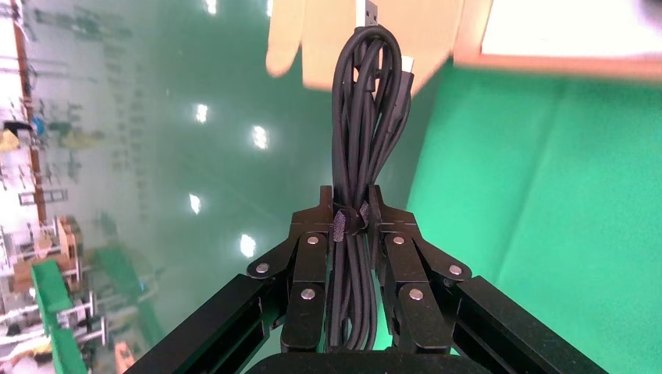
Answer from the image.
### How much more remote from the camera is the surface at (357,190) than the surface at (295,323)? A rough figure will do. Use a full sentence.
From the viewpoint, the surface at (357,190) is farther than the surface at (295,323) by approximately 0.07 m.

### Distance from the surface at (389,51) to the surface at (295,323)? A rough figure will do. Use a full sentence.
The surface at (295,323) and the surface at (389,51) sit about 0.12 m from each other.

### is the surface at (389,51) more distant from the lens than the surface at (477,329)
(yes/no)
Yes.

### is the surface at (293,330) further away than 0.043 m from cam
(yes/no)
Yes.

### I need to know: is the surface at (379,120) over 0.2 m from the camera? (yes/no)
No.

